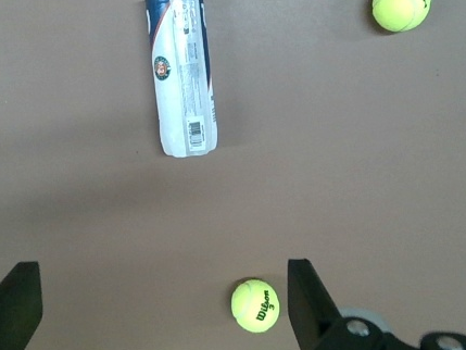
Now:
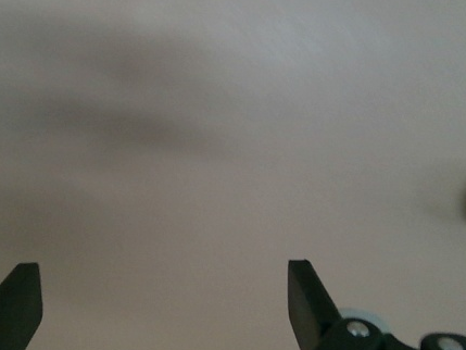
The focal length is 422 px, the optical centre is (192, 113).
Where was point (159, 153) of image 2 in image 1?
[141, 70]
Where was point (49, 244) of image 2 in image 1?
[92, 169]
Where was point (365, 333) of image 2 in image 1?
on the gripper
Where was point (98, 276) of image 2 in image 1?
[135, 180]
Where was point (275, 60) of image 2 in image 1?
out of view
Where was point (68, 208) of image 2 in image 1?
[95, 136]
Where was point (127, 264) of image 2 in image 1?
[152, 162]
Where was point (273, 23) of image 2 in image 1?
out of view
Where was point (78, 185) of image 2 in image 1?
[96, 116]
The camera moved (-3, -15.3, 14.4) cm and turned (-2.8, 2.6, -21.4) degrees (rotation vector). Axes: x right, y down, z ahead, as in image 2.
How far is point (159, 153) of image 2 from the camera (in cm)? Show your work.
Same point in image 1: (141, 70)
Lens distortion: small
Corrected for the turn = (141, 70) rotated by (2.8, -2.6, 21.4) degrees = (145, 30)
Shift in y = 30 - 153 = -123 px
Pixels from centre = 30 - 113 = -83 px
Depth = (focal length * move down - pixels from centre * move ahead) / shift = (422 * (-15.3) - (-83) * 14.4) / (-123) = (-6456.6 - (-1195.2)) / (-123) = -5261.4 / (-123) = 42.8 cm
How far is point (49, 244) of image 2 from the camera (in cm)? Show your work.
Same point in image 1: (92, 169)
Lens distortion: small
Corrected for the turn = (92, 169) rotated by (2.8, -2.6, 21.4) degrees = (62, 105)
Shift in y = 105 - 244 = -139 px
Pixels from centre = 105 - 113 = -8 px
Depth = (focal length * move down - pixels from centre * move ahead) / shift = (422 * (-15.3) - (-8) * 14.4) / (-139) = (-6456.6 - (-115.2)) / (-139) = -6341.4 / (-139) = 45.6 cm
